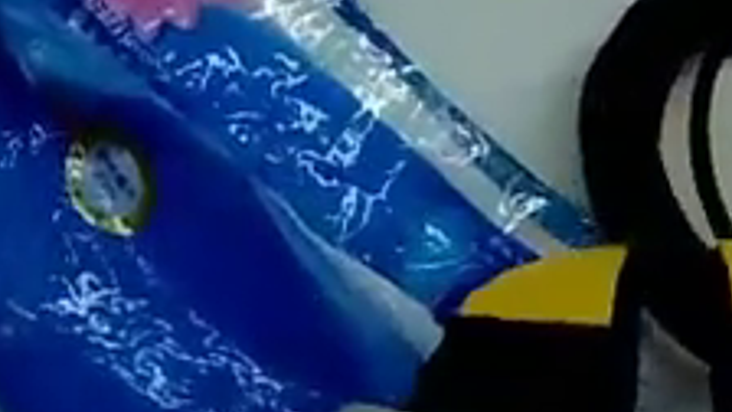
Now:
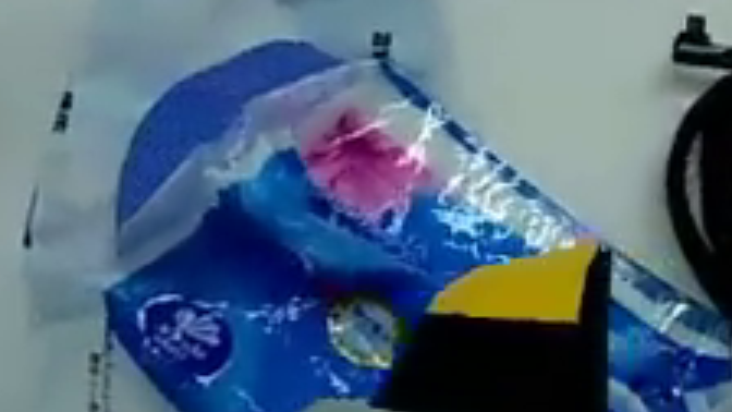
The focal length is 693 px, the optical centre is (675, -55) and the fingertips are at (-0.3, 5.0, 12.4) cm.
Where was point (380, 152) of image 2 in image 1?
out of view
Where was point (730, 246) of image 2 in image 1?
[641, 172]
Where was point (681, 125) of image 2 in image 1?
[622, 19]
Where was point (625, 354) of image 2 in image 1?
[454, 254]
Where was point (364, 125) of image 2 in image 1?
out of view
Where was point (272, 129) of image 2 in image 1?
out of view
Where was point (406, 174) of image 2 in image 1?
out of view
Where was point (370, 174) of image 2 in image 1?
out of view
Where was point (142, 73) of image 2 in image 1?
out of view
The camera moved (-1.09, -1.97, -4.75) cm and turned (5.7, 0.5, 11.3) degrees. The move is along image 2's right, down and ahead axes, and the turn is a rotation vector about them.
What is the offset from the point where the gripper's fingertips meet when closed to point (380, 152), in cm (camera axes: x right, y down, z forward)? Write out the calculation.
Match in image 1: out of view, so can't triangulate
Depth by eye ≈ 15.9 cm
Right of the camera ≈ -7.5 cm
Down from the camera ≈ 5.2 cm
Offset = (right, down, depth) − fingertips = (-7.5, 5.2, 15.9) − (-0.3, 5.0, 12.4) = (-7.2, 0.2, 3.5) cm
If I closed now, would that point be between the fingertips? no
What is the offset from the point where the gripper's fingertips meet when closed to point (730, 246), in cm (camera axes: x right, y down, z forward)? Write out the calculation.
Match in image 1: (641, 172)
Lens distortion: too large to triangulate
Depth by eye ≈ 18.6 cm
Right of the camera ≈ 1.6 cm
Down from the camera ≈ 8.7 cm
Offset = (right, down, depth) − fingertips = (1.6, 8.7, 18.6) − (-0.3, 5.0, 12.4) = (1.9, 3.7, 6.2) cm
If I closed now, would that point be between the fingertips? no
